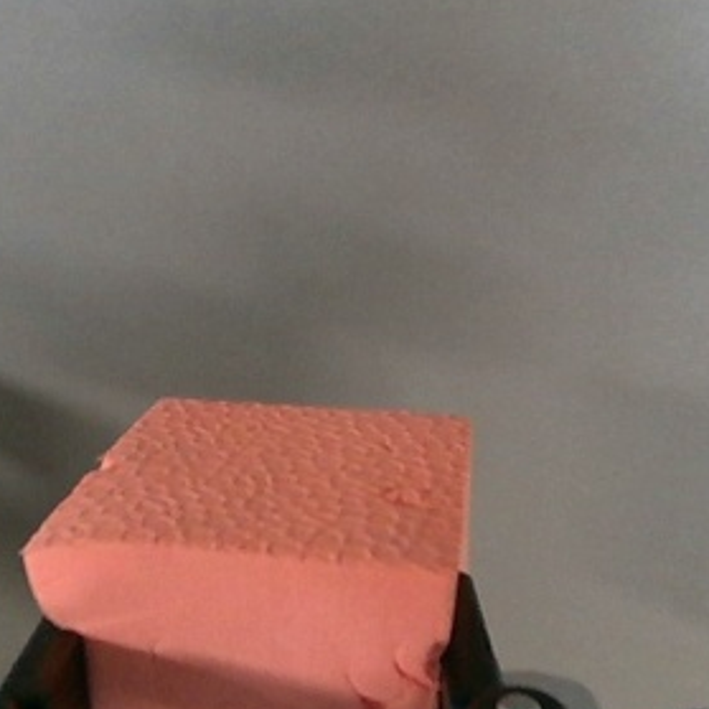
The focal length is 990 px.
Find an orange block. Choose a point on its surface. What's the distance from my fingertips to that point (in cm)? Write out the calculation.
Where the fingertips would meet: at (269, 616), depth ~ 16.4 cm
Orange block: at (257, 560), depth ~ 12.7 cm
Forward = object depth - fingertip depth = 12.7 - 16.4 = -3.7 cm
Right of the fingertips ~ 0.1 cm
Down from the fingertips ~ -2.1 cm
Straight-line distance = sqrt(forward**2 + right**2 + down**2) = sqrt((-3.7)**2 + 0.1**2 + (-2.1)**2) = 4.3 cm
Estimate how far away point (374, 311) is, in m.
0.317
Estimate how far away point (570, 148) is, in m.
0.288
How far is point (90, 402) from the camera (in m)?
0.358
